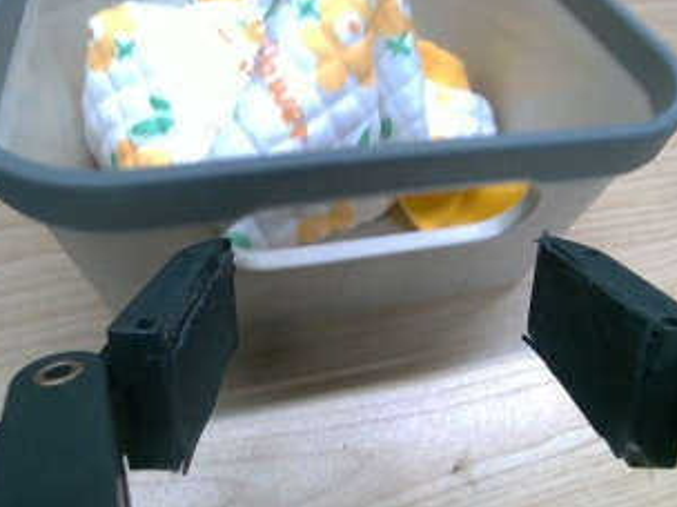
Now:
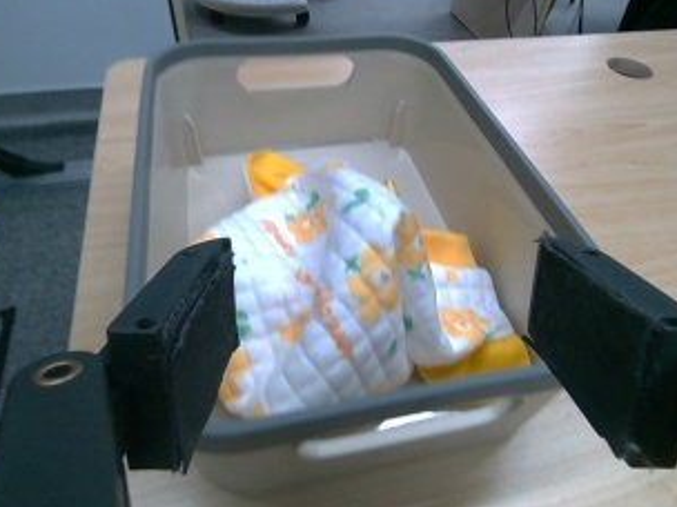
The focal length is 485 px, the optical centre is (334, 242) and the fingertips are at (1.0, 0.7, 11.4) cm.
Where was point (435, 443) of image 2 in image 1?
[418, 279]
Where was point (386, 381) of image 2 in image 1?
[356, 207]
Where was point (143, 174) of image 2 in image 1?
out of view
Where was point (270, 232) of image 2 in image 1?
[214, 29]
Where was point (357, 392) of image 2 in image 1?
[319, 214]
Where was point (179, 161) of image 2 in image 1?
out of view
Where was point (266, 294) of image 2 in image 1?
[199, 81]
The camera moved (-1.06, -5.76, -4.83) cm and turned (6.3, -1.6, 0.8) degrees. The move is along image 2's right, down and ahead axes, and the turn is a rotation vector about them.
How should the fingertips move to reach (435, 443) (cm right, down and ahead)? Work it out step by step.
Match in image 1: (418, 279)
Lens distortion: small
Without the rotation = (418, 279) rotated by (-6.3, 1.6, -0.8) degrees = (434, 332)
Disparity in y = 332 - 443 = -111 px
Pixels from centre = 332 - 242 = 90 px
Depth = (focal length * move down - pixels from centre * move ahead) / disparity = (485 * (-5.76) - 90 * (-4.83)) / (-111) = (-2793.6 - (-434.7)) / (-111) = -2358.9 / (-111) = 21.3 cm
Right of the camera = (x - centre x) * depth / focal length = (435 - 334) * 21.3 / 485 = 4.4 cm
Down from the camera = (y - centre y) * depth / focal length = (443 - 242) * 21.3 / 485 = 8.8 cm
From the fingertips = (right, down, depth) - fingertips = (4.4, 8.8, 21.3) - (1.0, 0.7, 11.4) = (3.4, 8.1, 9.9) cm
Between the fingers? no
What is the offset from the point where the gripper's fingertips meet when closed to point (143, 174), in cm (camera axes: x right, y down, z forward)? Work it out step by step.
Match in image 1: out of view, so can't triangulate
Depth ~ 22.4 cm
Right of the camera = (x - centre x) * depth / focal length = (143 - 334) * 22.4 / 485 = -8.8 cm
Down from the camera = (y - centre y) * depth / focal length = (174 - 242) * 22.4 / 485 = -3.1 cm
From the fingertips = (right, down, depth) - fingertips = (-8.8, -3.1, 22.4) - (1.0, 0.7, 11.4) = (-9.8, -3.8, 11.0) cm
Between the fingers? no
